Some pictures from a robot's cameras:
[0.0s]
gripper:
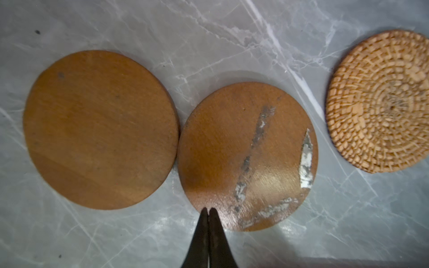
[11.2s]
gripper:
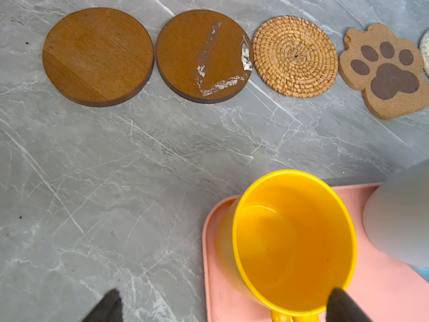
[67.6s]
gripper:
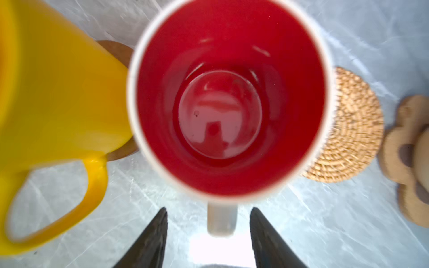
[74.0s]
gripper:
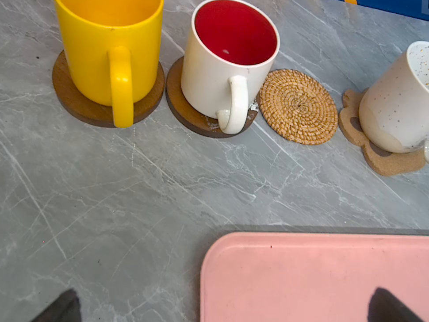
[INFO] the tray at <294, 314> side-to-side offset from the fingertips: Right by 6 cm
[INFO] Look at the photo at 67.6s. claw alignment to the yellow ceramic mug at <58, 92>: Left by 6 cm / up by 7 cm
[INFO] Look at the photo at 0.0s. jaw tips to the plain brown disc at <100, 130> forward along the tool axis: 4 cm
